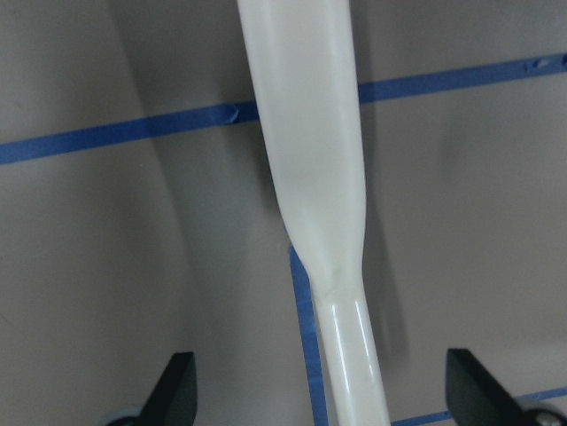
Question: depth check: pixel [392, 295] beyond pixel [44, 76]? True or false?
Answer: true

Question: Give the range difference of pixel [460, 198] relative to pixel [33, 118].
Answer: The gap is 4.0cm.

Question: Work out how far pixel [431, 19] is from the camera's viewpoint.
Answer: The depth is 19.0cm.

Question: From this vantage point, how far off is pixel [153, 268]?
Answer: Estimated at 22.7cm.

